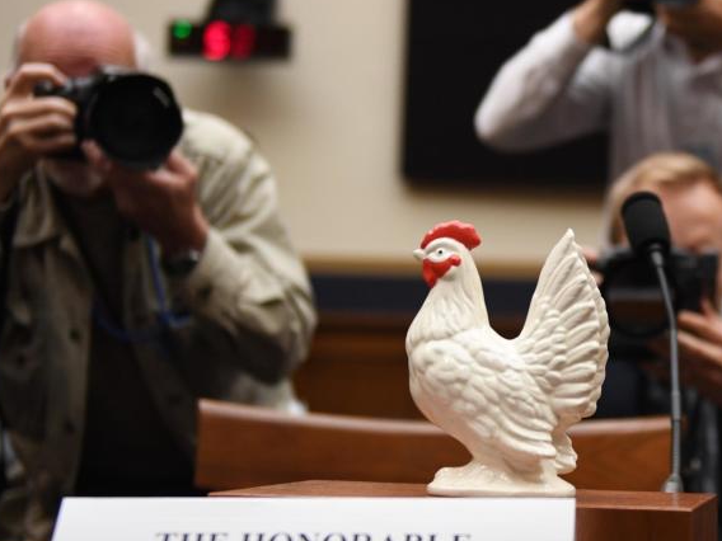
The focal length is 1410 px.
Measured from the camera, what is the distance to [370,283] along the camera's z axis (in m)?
3.70

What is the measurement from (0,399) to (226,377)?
10.8 inches

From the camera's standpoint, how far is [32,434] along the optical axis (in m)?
1.74

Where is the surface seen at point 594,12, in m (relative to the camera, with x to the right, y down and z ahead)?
(0.35, -0.38, 2.06)

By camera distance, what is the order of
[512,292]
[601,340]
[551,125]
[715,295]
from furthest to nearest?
[512,292]
[551,125]
[715,295]
[601,340]

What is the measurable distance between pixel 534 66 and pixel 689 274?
27.8 inches

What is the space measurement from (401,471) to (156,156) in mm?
534

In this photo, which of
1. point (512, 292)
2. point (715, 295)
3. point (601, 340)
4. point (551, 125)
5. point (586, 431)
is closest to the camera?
point (601, 340)

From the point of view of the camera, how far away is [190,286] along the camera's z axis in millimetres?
1663

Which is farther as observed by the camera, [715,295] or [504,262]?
[504,262]

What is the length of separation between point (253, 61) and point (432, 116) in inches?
20.3

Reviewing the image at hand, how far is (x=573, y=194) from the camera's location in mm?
3615

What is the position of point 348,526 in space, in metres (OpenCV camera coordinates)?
(-0.01, 0.13, 0.71)

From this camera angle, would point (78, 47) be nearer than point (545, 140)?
Yes

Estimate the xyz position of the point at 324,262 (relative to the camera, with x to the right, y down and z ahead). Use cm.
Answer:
(-10, -2, 372)

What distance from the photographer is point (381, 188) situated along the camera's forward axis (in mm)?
3722

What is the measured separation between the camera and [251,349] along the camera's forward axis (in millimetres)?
1710

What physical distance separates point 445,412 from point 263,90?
301 cm

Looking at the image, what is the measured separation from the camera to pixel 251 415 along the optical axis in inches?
50.4

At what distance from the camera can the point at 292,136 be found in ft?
12.4

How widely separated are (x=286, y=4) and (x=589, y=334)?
10.1 feet

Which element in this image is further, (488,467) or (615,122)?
(615,122)

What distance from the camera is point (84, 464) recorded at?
5.82 ft
